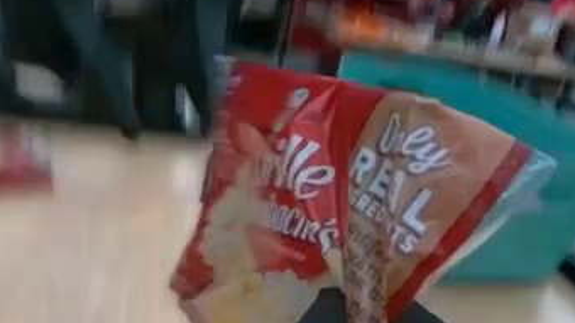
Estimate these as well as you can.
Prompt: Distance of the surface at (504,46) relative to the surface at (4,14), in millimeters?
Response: 3566

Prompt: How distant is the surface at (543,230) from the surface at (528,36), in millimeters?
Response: 3353

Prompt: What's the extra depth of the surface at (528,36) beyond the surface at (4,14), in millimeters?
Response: 3171

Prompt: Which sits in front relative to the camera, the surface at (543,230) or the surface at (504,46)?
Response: surface at (543,230)

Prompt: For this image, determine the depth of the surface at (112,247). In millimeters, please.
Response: 388

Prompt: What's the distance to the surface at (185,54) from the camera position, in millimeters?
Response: 275

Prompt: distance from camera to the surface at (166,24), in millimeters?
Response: 277

